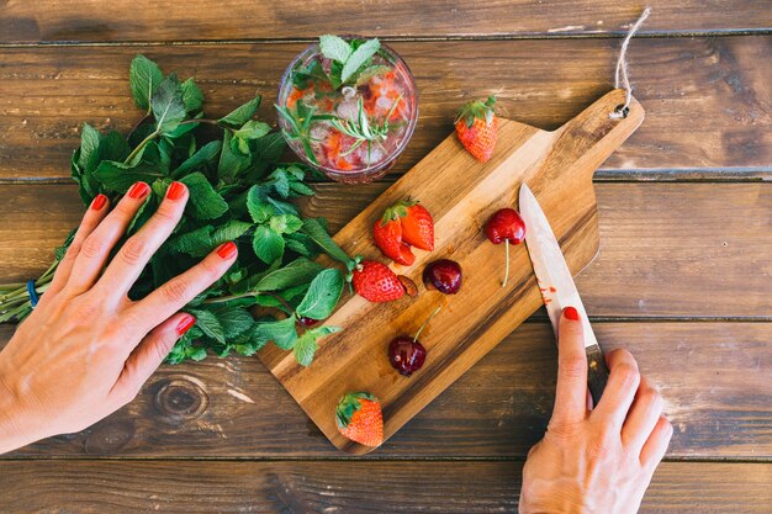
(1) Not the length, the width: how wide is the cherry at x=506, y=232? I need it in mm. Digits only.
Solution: 27
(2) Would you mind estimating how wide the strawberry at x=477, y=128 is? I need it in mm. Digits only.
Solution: 28
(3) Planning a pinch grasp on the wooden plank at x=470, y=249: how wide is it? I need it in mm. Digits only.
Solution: 130
